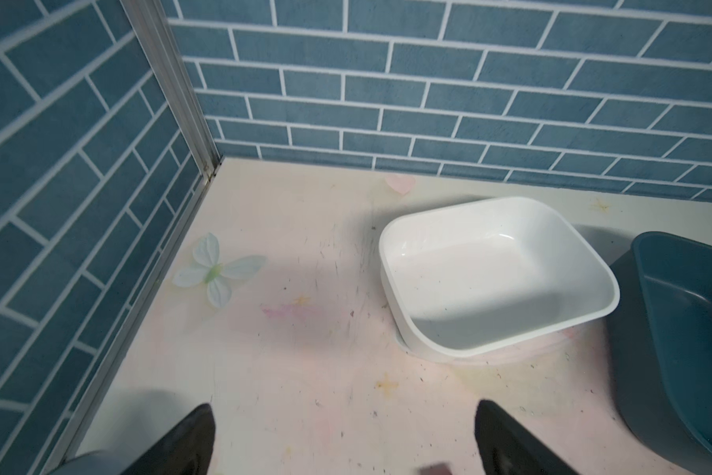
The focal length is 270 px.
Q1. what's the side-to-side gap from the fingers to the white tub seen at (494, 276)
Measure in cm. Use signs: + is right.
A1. +21

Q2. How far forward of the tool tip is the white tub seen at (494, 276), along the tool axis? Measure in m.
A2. 0.25

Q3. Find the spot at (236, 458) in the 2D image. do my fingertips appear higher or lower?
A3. higher

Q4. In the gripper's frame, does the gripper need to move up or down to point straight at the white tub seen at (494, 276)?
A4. down

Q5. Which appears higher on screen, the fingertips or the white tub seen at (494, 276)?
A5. the white tub seen at (494, 276)

